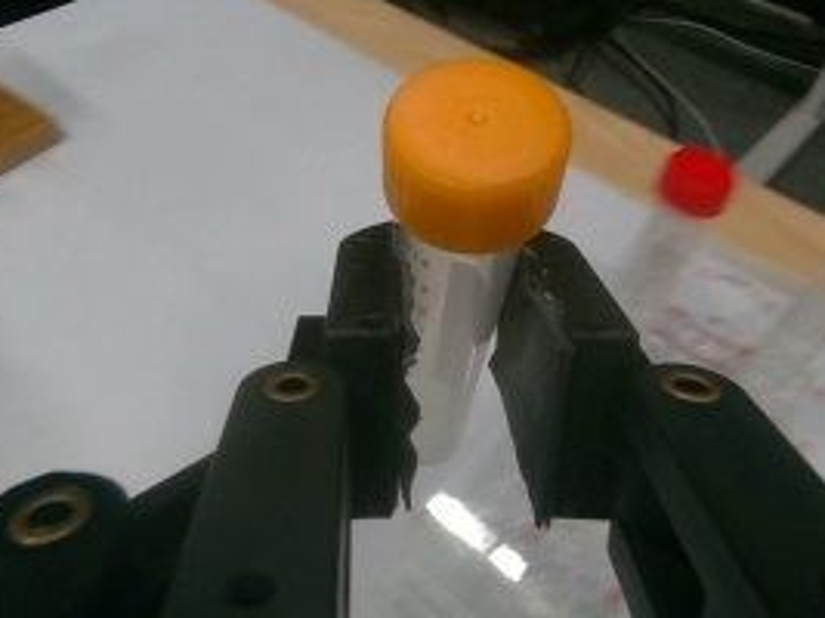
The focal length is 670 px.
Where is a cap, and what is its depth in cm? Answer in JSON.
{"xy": [474, 131], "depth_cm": 5.9}
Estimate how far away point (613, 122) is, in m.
0.460
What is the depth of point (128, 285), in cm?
31.3
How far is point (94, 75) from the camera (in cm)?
43.0
